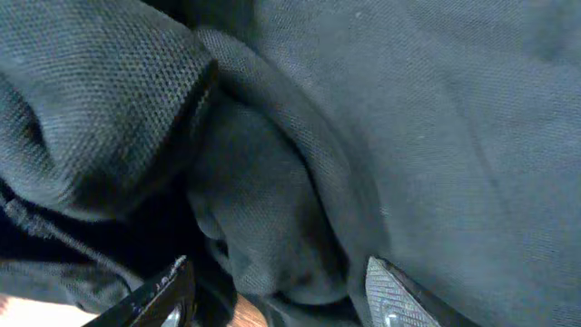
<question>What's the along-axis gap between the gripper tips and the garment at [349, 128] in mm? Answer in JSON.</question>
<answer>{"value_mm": 37}</answer>
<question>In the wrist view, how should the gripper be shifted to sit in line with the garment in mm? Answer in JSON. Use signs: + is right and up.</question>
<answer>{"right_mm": 24, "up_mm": 36}</answer>
